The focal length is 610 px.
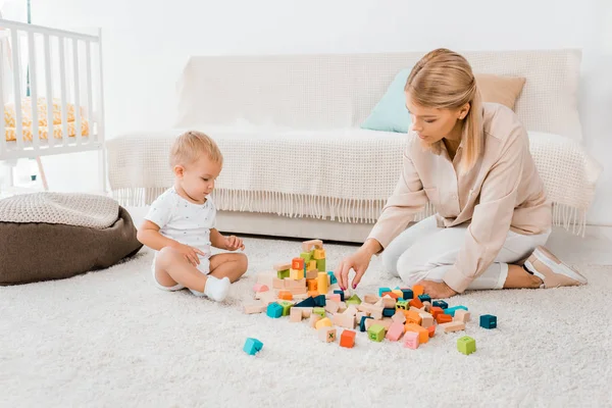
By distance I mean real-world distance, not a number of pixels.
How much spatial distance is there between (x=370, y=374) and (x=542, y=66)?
2043 millimetres

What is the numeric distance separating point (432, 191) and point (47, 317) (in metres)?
1.08

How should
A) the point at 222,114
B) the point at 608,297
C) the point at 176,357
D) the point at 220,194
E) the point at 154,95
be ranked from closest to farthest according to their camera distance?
the point at 176,357 < the point at 608,297 < the point at 220,194 < the point at 222,114 < the point at 154,95

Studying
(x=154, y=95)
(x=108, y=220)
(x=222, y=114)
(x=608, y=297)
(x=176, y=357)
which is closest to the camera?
(x=176, y=357)

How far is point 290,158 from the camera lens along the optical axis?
2354mm

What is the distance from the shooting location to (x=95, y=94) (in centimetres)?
371

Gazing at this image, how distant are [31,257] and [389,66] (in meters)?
1.89

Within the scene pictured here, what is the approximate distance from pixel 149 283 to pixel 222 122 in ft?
4.78

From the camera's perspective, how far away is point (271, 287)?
175 centimetres

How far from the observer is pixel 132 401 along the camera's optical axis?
1.06m

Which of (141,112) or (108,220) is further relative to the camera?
(141,112)

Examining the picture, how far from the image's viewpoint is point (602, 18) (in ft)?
9.33

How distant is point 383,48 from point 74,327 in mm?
2289

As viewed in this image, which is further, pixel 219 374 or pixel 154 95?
pixel 154 95

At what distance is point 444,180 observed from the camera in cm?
171

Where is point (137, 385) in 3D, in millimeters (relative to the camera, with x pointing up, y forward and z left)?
(-335, 1122, 313)

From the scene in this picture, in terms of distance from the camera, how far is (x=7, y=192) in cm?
367

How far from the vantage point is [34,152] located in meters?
2.84

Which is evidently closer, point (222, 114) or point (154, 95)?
point (222, 114)

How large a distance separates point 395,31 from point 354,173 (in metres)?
1.22

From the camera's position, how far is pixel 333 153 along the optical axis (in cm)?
231

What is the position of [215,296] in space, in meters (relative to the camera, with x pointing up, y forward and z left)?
(-0.24, 1.59, 0.24)

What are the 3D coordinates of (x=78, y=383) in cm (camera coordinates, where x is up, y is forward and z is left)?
(-33, 113, 43)
